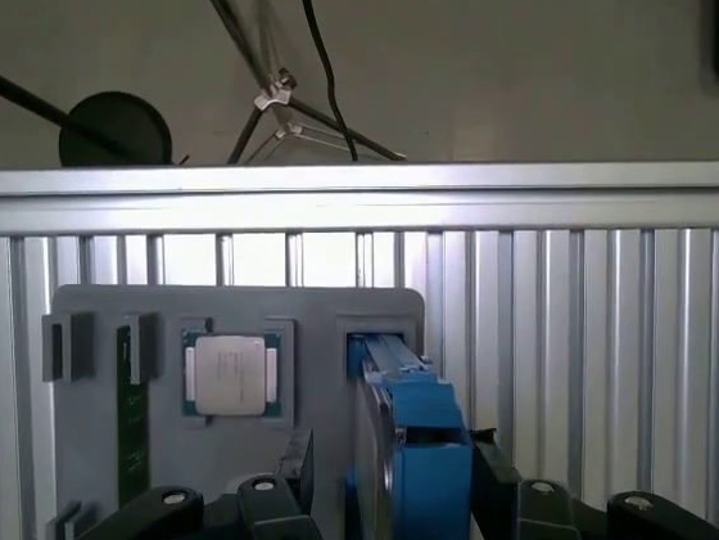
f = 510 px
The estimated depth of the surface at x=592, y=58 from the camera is 112.9cm.
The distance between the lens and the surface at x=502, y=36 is 112.6cm.
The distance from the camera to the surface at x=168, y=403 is 27.3cm.
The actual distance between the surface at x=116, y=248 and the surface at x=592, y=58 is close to 115.3cm.
